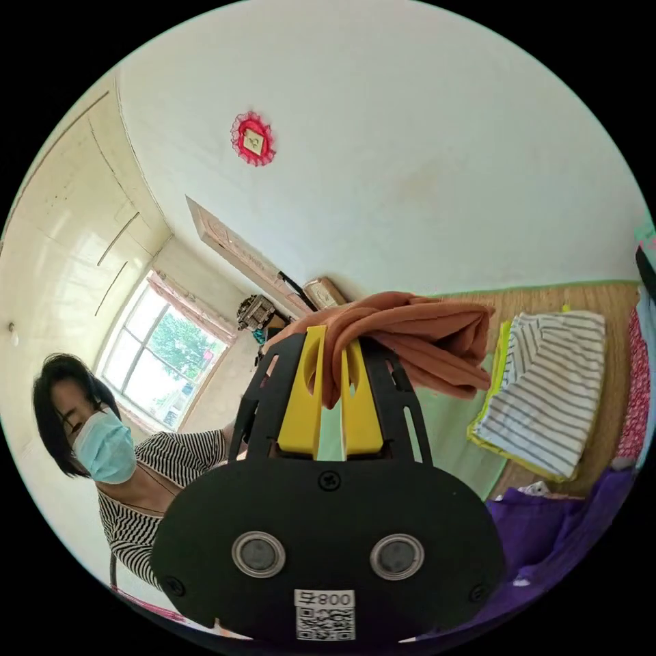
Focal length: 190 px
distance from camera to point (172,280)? roughly 2.61 metres
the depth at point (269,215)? roughly 0.96 metres
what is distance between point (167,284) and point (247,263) roughly 1.83 metres
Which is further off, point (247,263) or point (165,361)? point (165,361)
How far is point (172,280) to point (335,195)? roughly 3.43 metres
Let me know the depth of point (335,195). roughly 0.65 metres
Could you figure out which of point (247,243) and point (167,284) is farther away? point (167,284)
